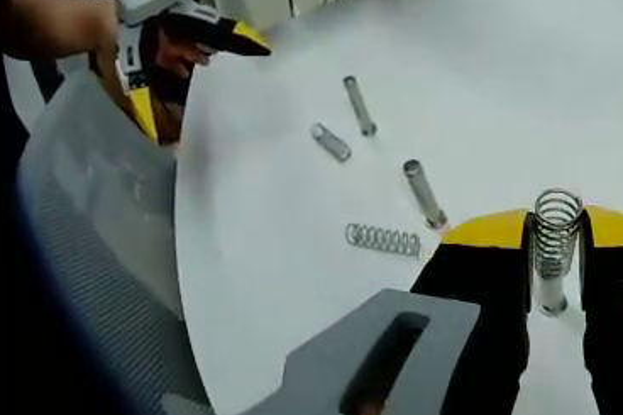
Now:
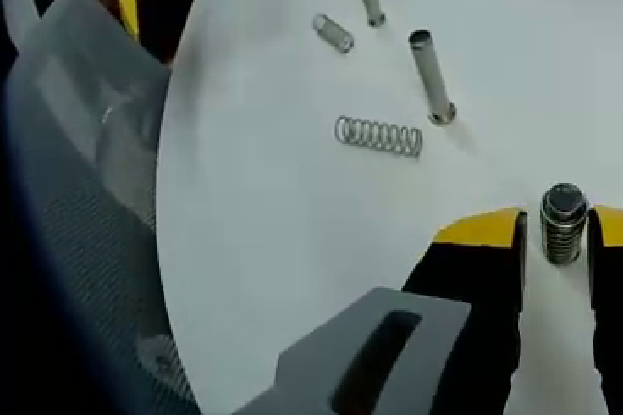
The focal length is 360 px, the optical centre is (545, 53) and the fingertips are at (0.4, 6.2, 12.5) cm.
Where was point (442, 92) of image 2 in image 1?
[433, 203]
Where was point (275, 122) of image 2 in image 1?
[287, 222]
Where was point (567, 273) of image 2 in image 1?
[562, 319]
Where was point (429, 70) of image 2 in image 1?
[420, 190]
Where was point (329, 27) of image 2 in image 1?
[327, 138]
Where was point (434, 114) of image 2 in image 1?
[428, 220]
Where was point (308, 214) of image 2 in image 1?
[329, 302]
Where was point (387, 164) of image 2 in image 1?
[392, 262]
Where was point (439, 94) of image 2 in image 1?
[431, 205]
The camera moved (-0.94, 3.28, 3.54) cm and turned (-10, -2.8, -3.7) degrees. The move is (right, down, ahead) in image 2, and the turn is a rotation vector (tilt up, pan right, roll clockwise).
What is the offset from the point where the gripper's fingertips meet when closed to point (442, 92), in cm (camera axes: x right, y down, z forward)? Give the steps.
Match in image 1: (433, 203)
Lens distortion: too large to triangulate
Depth by eye ≈ 18.6 cm
Right of the camera ≈ -5.5 cm
Down from the camera ≈ 2.1 cm
From the fingertips = (right, down, depth) − fingertips = (-5.5, 2.1, 18.6) − (0.4, 6.2, 12.5) = (-5.9, -4.1, 6.1) cm
If I closed now, would that point be between the fingertips? no
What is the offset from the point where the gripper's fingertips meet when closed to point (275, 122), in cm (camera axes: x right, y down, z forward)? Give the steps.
Match in image 1: (287, 222)
Lens distortion: too large to triangulate
Depth by eye ≈ 18.9 cm
Right of the camera ≈ -18.3 cm
Down from the camera ≈ 4.7 cm
From the fingertips = (right, down, depth) − fingertips = (-18.3, 4.7, 18.9) − (0.4, 6.2, 12.5) = (-18.7, -1.5, 6.4) cm
If I closed now, would that point be between the fingertips? no
